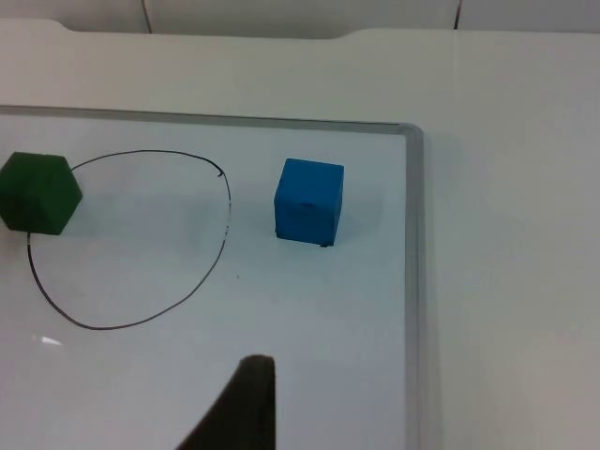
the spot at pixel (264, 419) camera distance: 0.095 m
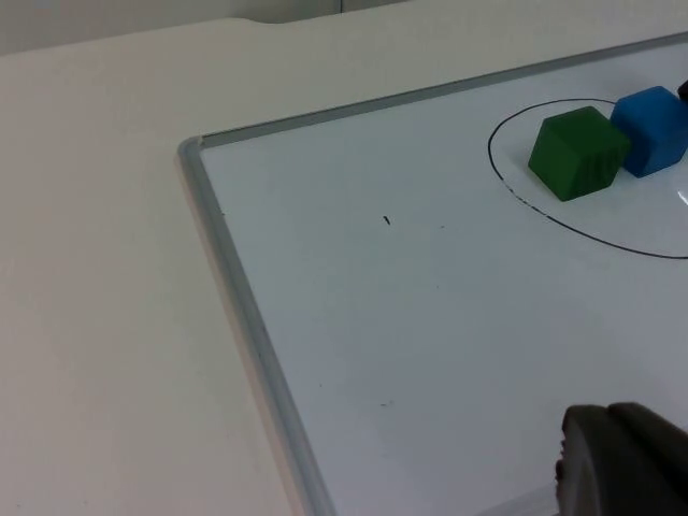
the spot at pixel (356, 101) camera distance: 0.626 m
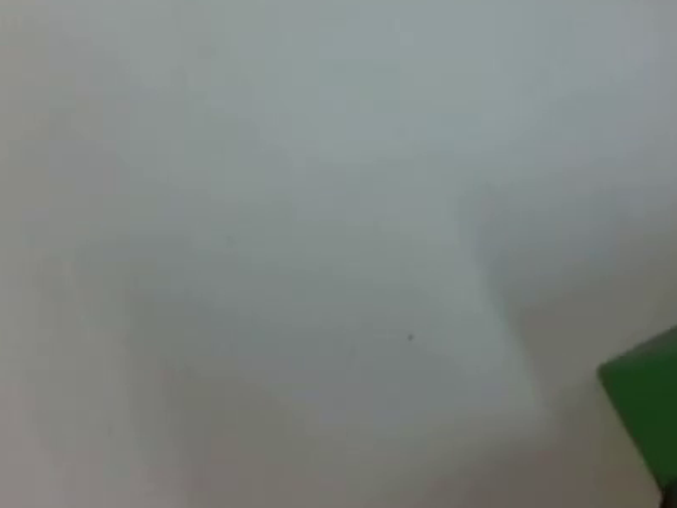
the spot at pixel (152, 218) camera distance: 0.155 m
